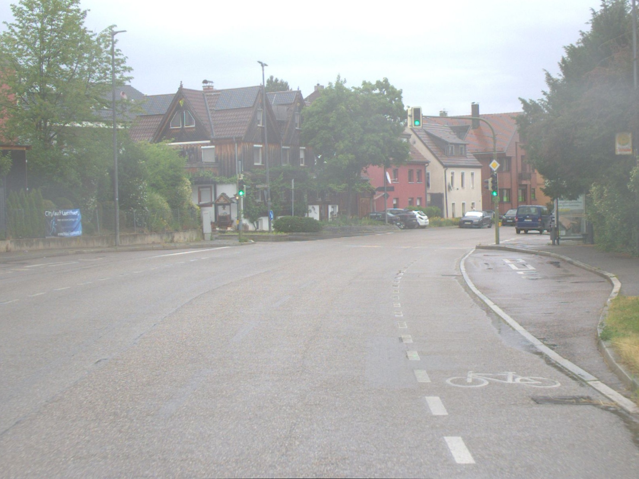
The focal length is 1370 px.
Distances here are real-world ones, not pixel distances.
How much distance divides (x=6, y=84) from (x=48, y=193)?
53.7 feet

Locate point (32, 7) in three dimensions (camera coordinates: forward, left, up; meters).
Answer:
(53.87, 11.33, 9.10)

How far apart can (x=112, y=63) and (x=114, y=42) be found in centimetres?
137

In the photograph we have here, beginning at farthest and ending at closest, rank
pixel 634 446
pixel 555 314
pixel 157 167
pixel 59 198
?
1. pixel 157 167
2. pixel 59 198
3. pixel 555 314
4. pixel 634 446

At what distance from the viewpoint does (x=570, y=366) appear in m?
14.0

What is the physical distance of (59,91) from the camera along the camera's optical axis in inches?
2030

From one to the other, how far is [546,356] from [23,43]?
42696 mm

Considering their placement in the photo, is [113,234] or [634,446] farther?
[113,234]

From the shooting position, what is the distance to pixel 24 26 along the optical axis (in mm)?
54721

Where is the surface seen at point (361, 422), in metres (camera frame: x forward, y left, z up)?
(10.19, -0.31, -1.36)

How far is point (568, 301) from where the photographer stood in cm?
2311

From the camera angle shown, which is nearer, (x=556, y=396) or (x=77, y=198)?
(x=556, y=396)

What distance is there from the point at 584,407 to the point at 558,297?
1321 cm

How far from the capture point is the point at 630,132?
37.8 meters

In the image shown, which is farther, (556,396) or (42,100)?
(42,100)

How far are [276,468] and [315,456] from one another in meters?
0.52

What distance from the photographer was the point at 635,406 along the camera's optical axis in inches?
426

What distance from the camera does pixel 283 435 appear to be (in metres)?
9.54

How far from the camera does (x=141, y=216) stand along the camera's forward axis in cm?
5832

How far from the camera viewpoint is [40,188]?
50777mm

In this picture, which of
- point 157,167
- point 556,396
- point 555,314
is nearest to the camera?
point 556,396

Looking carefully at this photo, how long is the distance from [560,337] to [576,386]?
468cm

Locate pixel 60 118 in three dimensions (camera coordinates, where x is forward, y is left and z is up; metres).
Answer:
(52.86, 10.04, 4.65)
